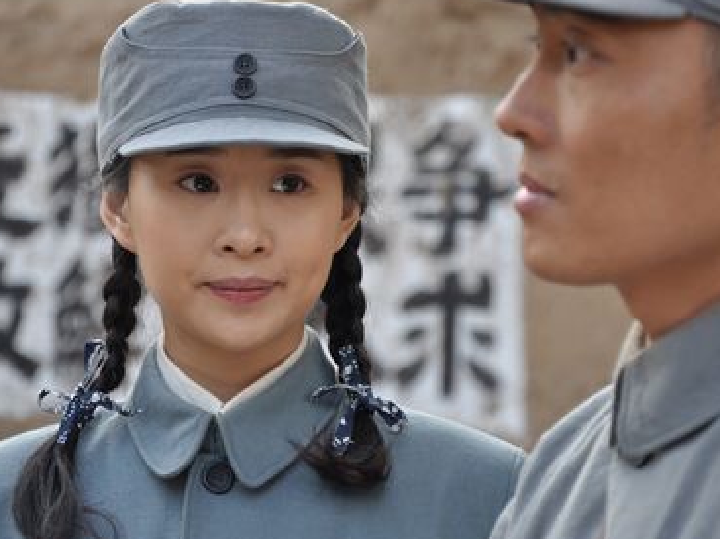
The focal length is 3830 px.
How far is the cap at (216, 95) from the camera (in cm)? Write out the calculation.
Endpoints: (98, 86), (367, 73)
True size: about 18.7 cm
Apparent size = sqrt((367 - 98)^2 + (86 - 73)^2) = 269 px
Distance from the camera = focal length * true size / apparent size = 3830 * 18.7 / 269 = 266.2 cm
